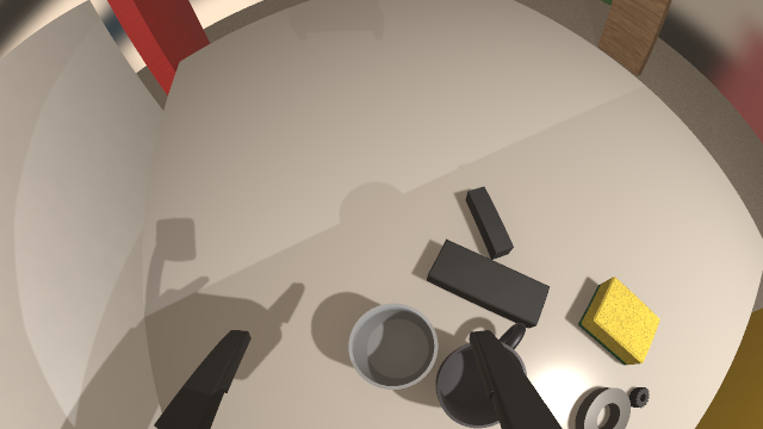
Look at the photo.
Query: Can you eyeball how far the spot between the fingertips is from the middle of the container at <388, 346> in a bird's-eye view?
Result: approximately 0.6 cm
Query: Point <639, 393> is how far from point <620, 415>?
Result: approximately 3.6 cm
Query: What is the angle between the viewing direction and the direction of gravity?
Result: approximately 30°
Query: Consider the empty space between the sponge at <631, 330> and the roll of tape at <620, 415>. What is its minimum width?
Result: approximately 3.1 cm
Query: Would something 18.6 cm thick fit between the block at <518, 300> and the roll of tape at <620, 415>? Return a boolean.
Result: false
